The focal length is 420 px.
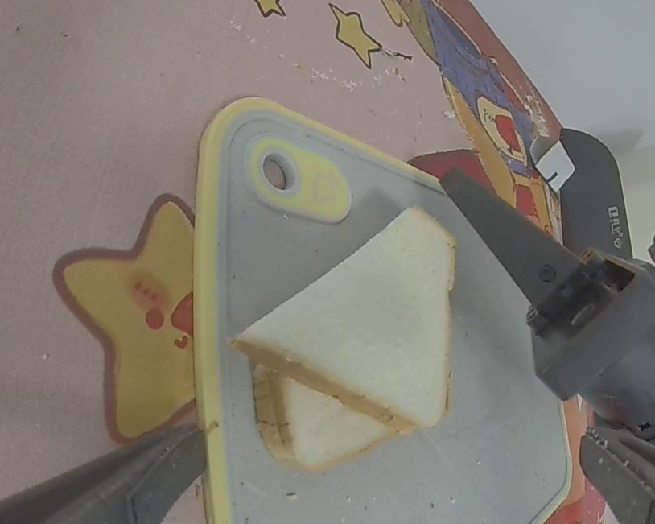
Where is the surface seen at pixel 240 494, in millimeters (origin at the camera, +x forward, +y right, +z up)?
(101, -23, -61)

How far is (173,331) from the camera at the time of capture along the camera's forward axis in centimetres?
10.3

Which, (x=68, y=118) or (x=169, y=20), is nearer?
(x=68, y=118)

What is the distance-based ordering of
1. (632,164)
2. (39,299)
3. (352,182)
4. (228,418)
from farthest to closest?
(632,164), (352,182), (228,418), (39,299)

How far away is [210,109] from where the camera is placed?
0.413 ft

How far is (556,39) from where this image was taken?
0.410m

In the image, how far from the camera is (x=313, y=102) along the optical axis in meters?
0.161

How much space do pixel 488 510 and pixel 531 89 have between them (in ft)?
1.567

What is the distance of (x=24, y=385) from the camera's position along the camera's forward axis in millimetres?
77

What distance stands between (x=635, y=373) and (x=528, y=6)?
16.36 inches

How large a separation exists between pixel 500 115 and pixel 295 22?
0.239 metres

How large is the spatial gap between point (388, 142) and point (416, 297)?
87 mm

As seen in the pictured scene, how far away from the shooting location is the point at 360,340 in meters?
0.116

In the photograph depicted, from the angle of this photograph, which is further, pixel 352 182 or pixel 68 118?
pixel 352 182

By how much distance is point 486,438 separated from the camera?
0.606 feet

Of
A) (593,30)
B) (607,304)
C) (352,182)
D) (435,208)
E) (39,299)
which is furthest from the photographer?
(593,30)

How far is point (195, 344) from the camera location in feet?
0.345

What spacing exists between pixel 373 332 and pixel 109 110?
0.097 metres

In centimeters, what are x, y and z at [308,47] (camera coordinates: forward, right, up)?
(16.8, -1.0, 9.3)

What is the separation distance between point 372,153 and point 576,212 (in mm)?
297

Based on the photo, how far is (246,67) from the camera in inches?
5.54

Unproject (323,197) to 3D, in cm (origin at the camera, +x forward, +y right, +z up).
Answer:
(14.8, -0.2, 2.3)

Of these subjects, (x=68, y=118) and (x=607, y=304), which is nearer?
(x=68, y=118)
